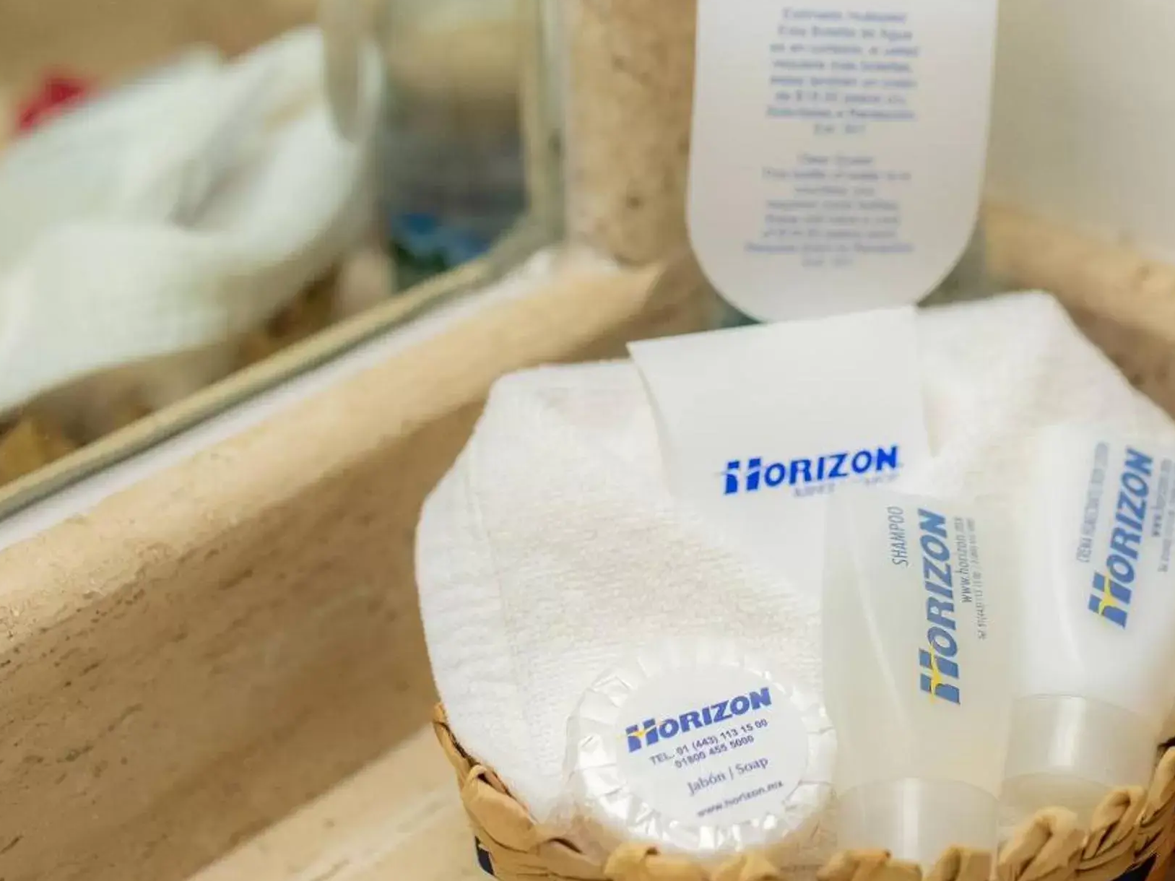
What distance separates the white washcloth at pixel (661, 567) from the camera, in inches?
Answer:
It's about 26.7 inches away.
How far does the camera sit from the lotion tube at pixel (1104, 606), in inches?
Answer:
26.3 inches or so.
Tell me how far into the scene the spot at (1017, 692) sits, measured from the camera. Answer in inches.
Answer:
Roughly 26.2 inches from the viewpoint.
From the camera, how far is the spot at (836, 180), in inches?
Answer:
Roughly 28.8 inches from the viewpoint.
